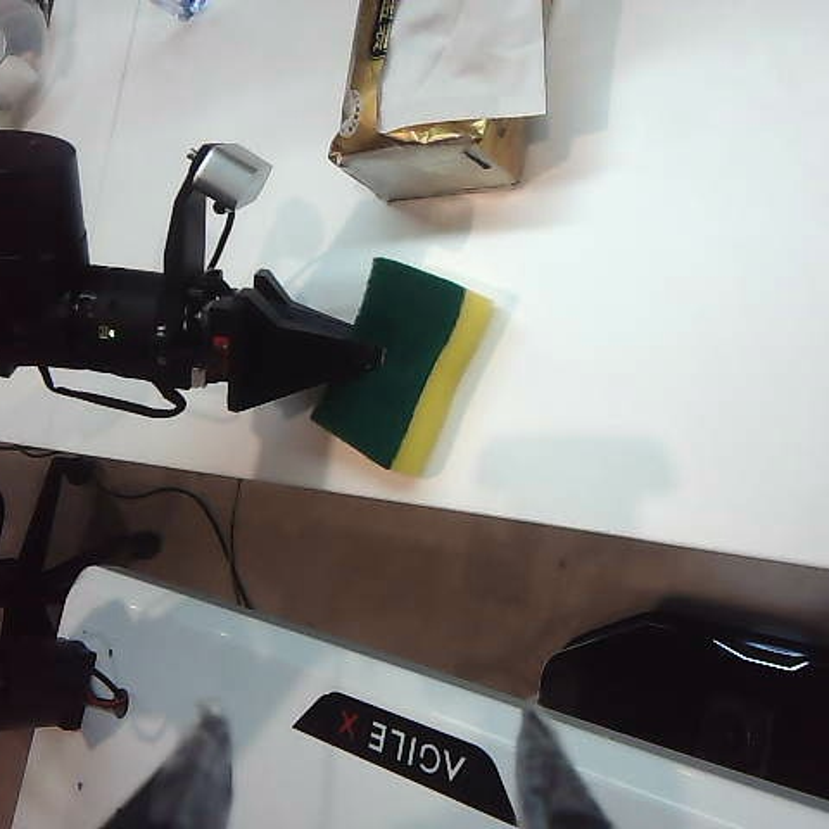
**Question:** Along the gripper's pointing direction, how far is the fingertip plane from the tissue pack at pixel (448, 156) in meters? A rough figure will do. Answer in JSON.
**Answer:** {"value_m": 0.35}

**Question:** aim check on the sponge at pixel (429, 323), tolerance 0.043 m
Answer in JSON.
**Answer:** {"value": false}

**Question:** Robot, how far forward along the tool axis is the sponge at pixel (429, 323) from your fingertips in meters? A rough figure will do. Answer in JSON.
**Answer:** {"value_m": 0.31}

